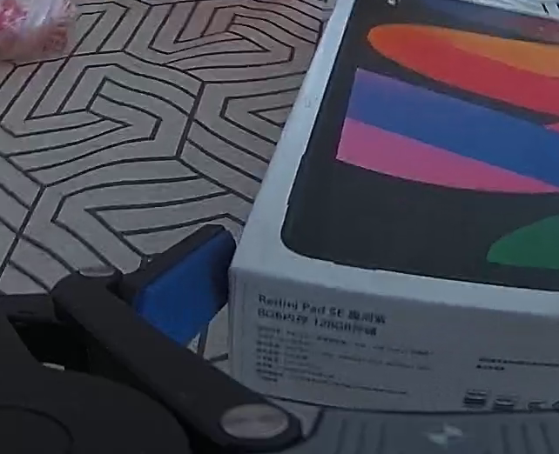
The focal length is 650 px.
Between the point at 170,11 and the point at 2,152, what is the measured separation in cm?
15.9

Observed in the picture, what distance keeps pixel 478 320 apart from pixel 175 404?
82 millimetres

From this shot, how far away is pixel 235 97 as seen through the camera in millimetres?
325

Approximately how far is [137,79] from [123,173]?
0.077m

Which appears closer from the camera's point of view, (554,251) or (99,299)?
(99,299)

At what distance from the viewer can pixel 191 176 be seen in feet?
0.924

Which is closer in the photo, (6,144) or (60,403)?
(60,403)

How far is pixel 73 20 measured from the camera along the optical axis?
0.369 meters

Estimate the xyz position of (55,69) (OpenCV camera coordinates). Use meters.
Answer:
(-0.125, -0.078, 0.333)

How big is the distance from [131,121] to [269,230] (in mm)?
178

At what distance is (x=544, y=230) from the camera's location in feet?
0.496

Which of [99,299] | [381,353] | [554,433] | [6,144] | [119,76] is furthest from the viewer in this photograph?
[119,76]

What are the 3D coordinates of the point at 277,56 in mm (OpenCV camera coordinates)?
(-2, -95, 358)

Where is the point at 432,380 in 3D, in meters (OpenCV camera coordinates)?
(0.032, 0.035, 0.139)

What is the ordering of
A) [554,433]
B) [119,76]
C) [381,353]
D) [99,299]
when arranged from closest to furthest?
1. [554,433]
2. [99,299]
3. [381,353]
4. [119,76]

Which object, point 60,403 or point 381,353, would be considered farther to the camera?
point 381,353

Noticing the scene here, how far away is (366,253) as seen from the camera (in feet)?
0.467

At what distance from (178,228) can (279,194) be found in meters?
0.110

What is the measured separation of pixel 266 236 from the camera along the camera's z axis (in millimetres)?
145

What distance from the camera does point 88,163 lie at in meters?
0.281

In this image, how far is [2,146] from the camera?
11.28 inches

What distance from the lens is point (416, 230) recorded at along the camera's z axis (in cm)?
15.0

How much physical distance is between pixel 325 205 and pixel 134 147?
0.156m
